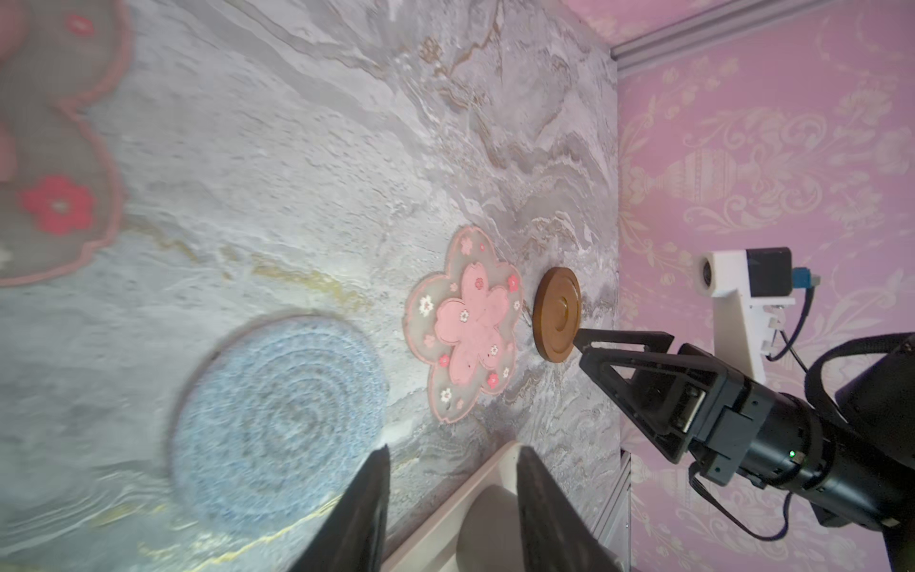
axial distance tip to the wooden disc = 274mm
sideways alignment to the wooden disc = 131mm right
